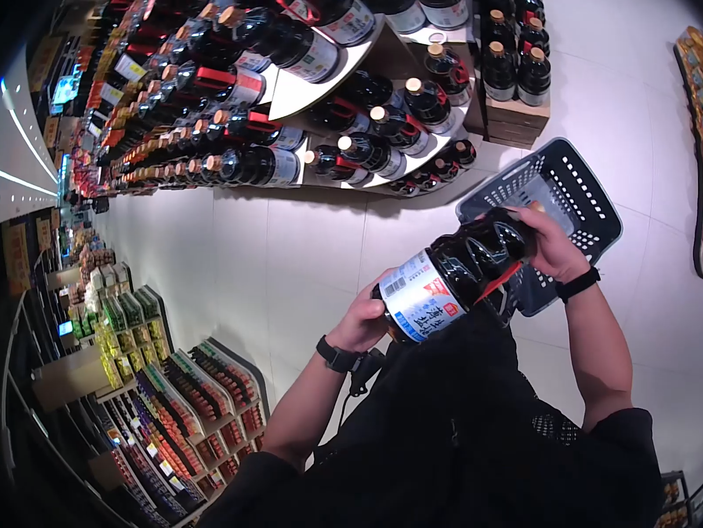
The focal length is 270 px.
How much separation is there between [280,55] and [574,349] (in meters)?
0.68

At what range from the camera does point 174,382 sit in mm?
2004

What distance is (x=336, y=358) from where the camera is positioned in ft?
1.28

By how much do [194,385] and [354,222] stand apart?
202.5 centimetres

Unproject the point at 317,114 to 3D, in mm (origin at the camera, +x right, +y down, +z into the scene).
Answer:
(-90, -370, 600)

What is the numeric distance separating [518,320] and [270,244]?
175.5 cm

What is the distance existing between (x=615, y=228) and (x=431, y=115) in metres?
0.68

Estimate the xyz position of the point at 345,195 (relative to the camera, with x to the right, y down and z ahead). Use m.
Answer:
(-0.036, -0.405, 1.582)

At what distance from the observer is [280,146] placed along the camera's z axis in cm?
65.6

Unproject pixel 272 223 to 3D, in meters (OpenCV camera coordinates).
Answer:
(-0.582, -0.295, 1.929)

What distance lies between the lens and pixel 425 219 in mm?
1373

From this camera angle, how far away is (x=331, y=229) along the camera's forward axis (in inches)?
66.31

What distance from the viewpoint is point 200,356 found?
2.47 meters

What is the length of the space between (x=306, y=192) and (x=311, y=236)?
0.29 m

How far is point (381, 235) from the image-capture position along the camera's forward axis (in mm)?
1514

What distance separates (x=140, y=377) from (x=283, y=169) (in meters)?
2.71

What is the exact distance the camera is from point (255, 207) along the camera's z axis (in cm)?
205.3

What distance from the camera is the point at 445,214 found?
4.275ft
